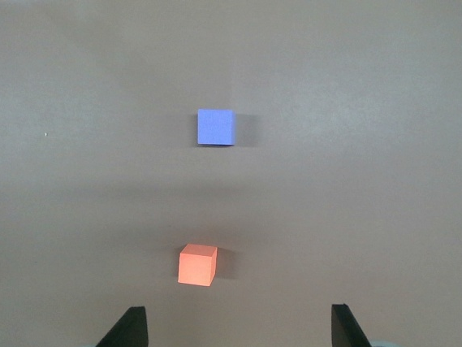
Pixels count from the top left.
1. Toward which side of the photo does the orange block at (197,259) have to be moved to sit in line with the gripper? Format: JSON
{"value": "right"}
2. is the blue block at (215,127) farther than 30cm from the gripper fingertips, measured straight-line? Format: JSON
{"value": true}
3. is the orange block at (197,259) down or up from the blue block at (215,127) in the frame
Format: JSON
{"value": "down"}
